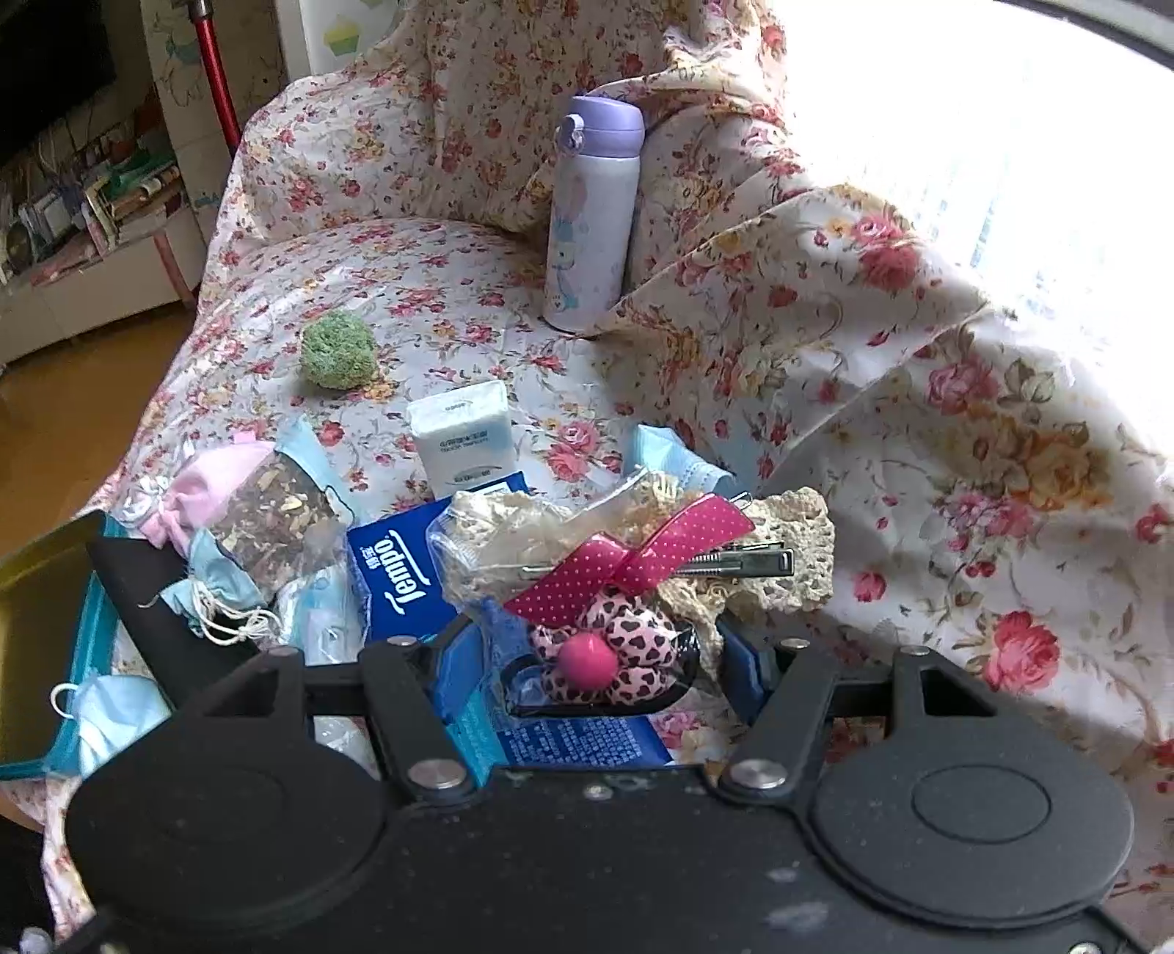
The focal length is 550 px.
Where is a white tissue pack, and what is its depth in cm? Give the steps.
Pixel: (466, 433)
Endpoints: (417, 452), (511, 426)
Size in pixels = sqrt((511 - 417)**2 + (452 - 426)**2) = 98 px
Actual size ~ 5.1 cm
Distance = focal length * actual size / size in pixels = 550 * 5.1 / 98 = 28.6 cm
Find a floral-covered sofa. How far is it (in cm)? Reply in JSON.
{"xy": [439, 293], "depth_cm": 47.8}
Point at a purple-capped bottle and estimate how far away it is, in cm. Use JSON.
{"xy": [594, 219], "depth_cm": 36.2}
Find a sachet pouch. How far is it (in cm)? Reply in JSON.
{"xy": [271, 514], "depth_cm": 24.7}
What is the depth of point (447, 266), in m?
0.518
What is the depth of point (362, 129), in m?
0.557
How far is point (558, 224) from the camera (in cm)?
37.3
